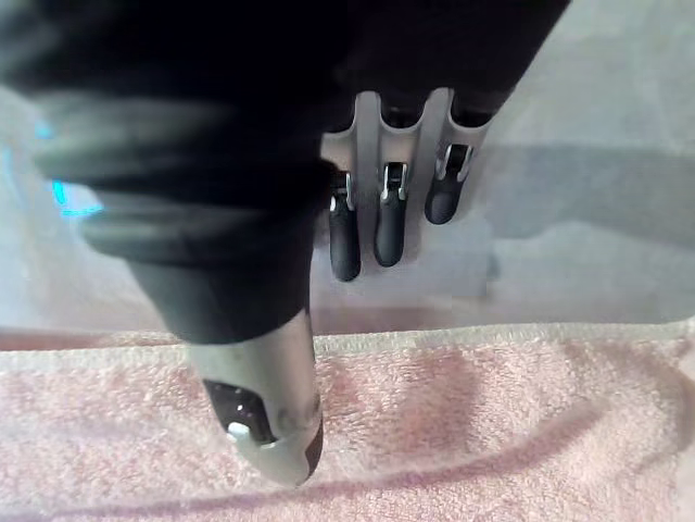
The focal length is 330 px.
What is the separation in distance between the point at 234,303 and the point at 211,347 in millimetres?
11

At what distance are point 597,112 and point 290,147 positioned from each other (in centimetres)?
15.8

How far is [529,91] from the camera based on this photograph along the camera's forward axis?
0.444 ft

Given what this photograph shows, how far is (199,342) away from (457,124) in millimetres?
109

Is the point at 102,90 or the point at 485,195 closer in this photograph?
the point at 102,90

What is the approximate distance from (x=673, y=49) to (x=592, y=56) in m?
0.037

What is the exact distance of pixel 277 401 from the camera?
0.253 feet

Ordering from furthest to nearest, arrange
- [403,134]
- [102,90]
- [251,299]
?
[403,134], [251,299], [102,90]

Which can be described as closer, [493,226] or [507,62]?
[507,62]

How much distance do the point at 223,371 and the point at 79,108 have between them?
50mm

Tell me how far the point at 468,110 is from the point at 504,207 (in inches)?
2.51

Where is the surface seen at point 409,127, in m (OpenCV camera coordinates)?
(0.026, -0.054, 0.122)

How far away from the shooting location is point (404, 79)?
0.067 meters

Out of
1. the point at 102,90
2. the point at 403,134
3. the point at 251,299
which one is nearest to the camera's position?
the point at 102,90

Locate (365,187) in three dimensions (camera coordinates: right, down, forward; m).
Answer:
(0.012, -0.037, 0.142)

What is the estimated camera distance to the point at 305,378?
8.2 centimetres

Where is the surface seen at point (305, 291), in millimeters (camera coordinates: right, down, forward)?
(-8, 4, 75)

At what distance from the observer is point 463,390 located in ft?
0.494

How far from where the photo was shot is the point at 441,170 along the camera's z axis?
0.131 meters

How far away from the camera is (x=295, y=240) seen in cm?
6.2

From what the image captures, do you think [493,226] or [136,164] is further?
[493,226]

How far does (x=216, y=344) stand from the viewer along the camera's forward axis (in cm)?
6.5

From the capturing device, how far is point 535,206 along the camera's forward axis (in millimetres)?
154
